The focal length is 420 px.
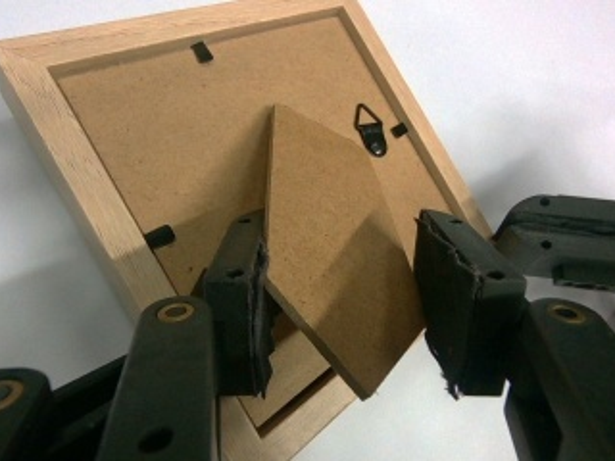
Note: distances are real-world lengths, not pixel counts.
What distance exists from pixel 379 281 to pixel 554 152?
214 millimetres

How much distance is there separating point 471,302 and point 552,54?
281 mm

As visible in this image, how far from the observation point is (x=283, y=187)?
0.093 metres

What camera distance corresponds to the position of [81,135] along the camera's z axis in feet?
0.323

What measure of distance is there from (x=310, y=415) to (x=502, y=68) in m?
0.230

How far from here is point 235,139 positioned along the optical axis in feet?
0.399

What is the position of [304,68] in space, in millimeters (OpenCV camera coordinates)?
(-1, -55, 141)

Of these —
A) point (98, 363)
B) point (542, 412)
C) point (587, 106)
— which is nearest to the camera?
point (542, 412)

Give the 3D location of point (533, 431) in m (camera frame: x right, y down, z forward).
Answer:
(0.034, 0.031, 0.063)

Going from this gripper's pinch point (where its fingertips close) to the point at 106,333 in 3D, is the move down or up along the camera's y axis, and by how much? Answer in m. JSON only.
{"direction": "down", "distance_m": 0.022}

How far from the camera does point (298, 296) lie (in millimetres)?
73

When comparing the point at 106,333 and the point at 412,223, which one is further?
the point at 412,223

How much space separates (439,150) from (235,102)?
77mm

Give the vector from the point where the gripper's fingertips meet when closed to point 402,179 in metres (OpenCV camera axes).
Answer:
(0.024, -0.026, 0.035)

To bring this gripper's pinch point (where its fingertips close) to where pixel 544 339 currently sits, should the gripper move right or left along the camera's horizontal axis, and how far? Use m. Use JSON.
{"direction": "right", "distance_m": 0.025}

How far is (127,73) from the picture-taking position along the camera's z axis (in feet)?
0.367

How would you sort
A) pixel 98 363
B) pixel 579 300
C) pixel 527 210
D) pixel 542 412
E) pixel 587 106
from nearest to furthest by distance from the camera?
pixel 542 412
pixel 98 363
pixel 527 210
pixel 579 300
pixel 587 106

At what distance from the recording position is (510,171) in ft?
0.726

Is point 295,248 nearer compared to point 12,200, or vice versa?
point 295,248

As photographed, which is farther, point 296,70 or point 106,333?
point 296,70

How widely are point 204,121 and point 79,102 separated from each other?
31 mm

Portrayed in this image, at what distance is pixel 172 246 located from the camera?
10.5cm

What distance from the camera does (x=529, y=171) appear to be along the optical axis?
0.753ft

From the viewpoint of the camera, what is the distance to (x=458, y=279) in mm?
73

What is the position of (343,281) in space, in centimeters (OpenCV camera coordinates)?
(0.7, 1.0, 8.1)

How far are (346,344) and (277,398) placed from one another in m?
0.043

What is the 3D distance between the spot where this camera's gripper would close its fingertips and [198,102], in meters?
0.060
